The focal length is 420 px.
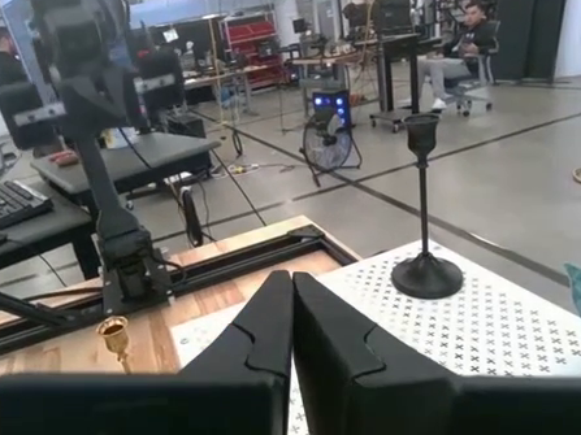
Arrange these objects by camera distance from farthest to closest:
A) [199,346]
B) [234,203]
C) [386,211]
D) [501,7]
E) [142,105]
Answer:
[501,7] > [234,203] > [386,211] > [142,105] > [199,346]

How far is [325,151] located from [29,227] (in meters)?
3.297

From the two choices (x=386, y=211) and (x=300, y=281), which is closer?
(x=300, y=281)

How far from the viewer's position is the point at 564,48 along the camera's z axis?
5.438 m

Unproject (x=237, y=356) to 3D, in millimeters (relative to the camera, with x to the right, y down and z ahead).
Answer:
(-8, 21, 62)

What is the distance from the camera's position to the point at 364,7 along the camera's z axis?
4838 mm

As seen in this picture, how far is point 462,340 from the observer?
1.186 feet

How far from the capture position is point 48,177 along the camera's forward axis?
1238mm

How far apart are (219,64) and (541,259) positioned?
4056 millimetres

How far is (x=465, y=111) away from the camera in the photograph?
509.7cm

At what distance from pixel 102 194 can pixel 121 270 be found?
14.7 centimetres

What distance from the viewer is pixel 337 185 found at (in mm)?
3681

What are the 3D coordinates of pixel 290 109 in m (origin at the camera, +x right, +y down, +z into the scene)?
(-0.012, -1.449, 5.730)

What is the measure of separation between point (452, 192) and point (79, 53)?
3104 millimetres

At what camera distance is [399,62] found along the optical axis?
5.242m

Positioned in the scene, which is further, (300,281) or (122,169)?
(122,169)

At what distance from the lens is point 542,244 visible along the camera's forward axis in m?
2.412

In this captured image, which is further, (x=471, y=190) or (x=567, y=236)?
(x=471, y=190)

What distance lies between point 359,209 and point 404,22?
8.725 ft

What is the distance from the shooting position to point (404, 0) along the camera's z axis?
4.612 m

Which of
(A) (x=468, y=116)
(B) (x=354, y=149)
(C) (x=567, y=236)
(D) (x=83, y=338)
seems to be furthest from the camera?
(A) (x=468, y=116)

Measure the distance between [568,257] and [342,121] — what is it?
7.835 ft

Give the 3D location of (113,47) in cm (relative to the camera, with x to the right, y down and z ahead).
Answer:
(-18.7, -18.0, 43.2)
